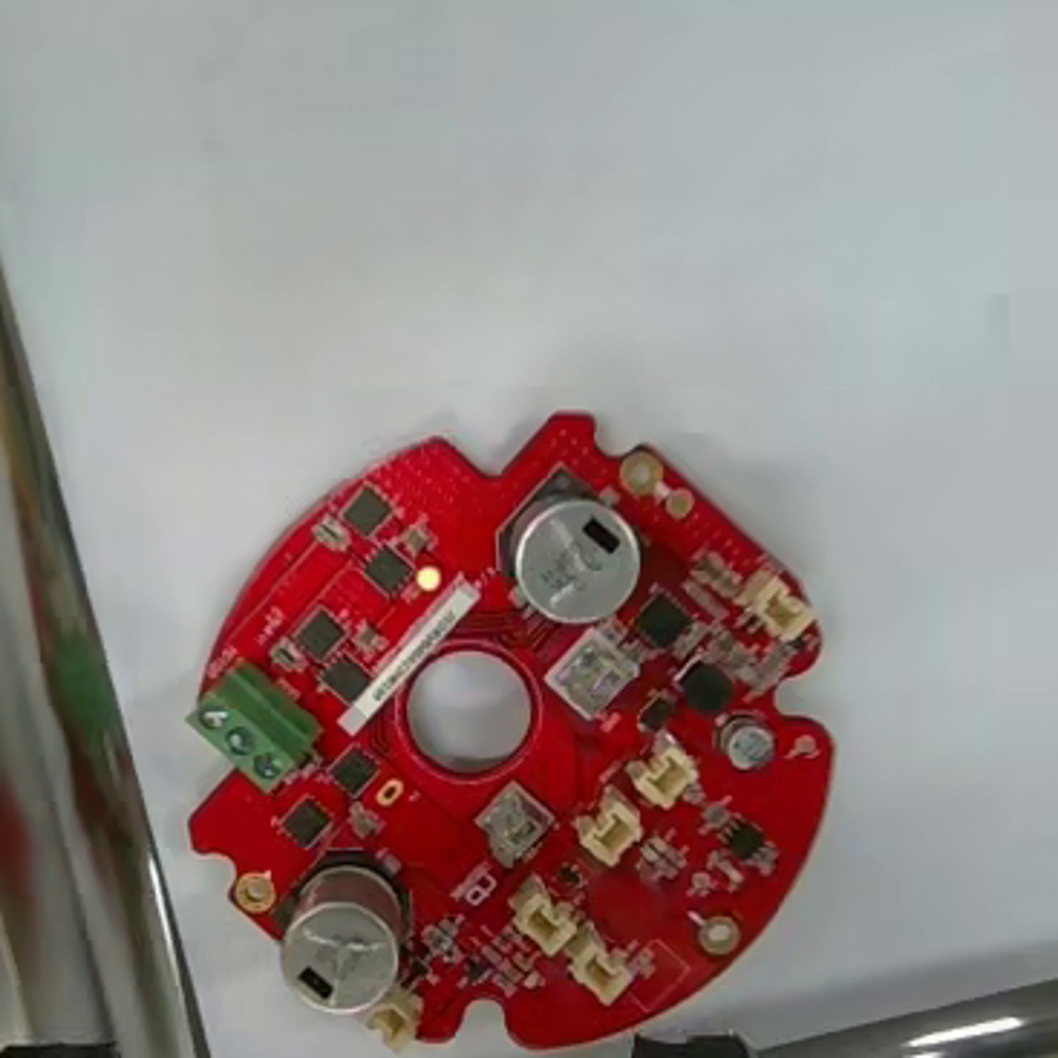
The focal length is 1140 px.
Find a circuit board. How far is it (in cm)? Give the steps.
Location: (583, 774)
Edges: (290, 966), (734, 522)
Apparent size = √((734 − 290)² + (966 − 522)²) = 628 px
True size ≈ 8.8 cm
Distance from the camera = focal length × true size / apparent size = 1140 × 8.8 / 628 = 16.0 cm
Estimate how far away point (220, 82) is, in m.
0.153
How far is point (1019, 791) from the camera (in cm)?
18.3
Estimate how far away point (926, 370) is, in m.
0.168
